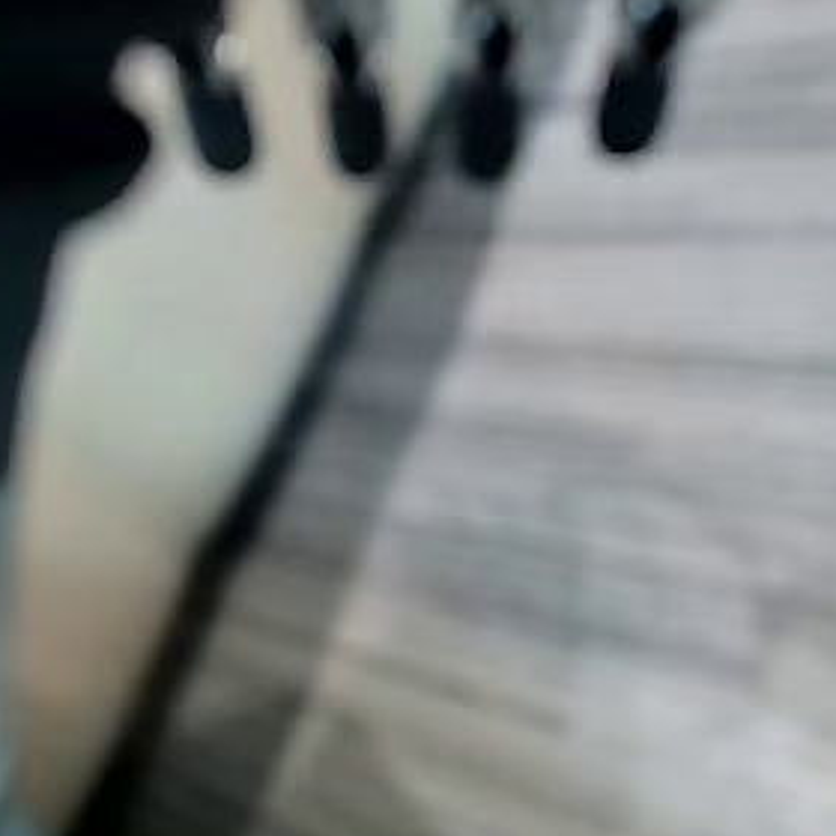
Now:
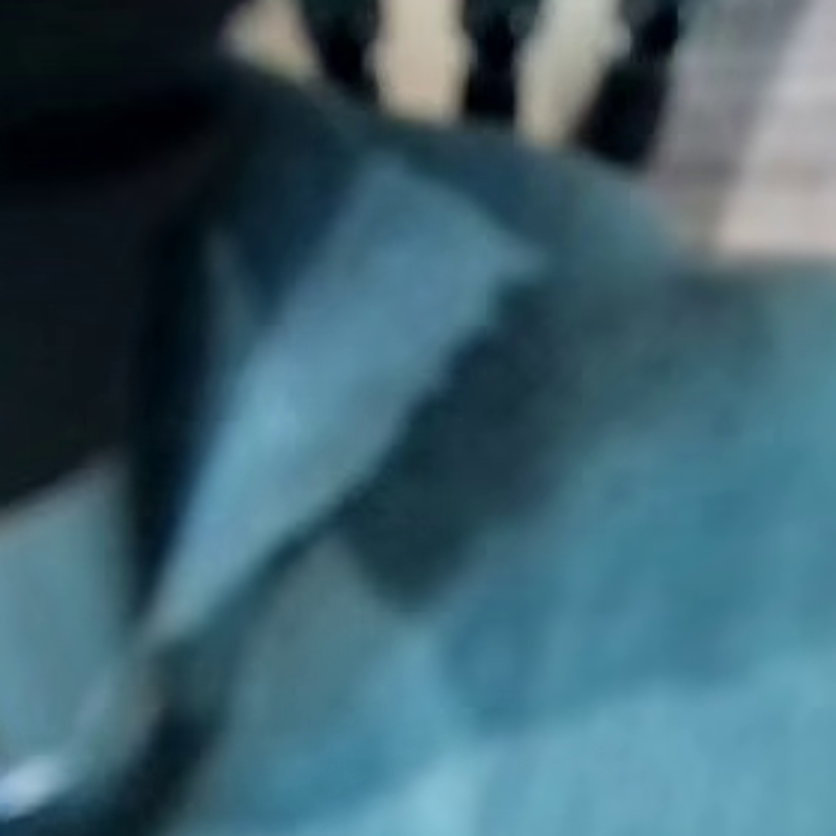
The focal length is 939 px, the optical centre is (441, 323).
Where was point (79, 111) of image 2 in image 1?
on the gripper
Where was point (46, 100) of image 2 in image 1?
on the gripper
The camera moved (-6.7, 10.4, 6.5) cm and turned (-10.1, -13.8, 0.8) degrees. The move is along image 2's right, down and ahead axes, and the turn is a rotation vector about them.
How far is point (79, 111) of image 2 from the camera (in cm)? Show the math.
Match in image 1: it moves with the camera, so can't triangulate
Depth ≈ 6.8 cm
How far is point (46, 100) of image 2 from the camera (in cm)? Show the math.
Match in image 1: it moves with the camera, so can't triangulate
Depth ≈ 6.5 cm
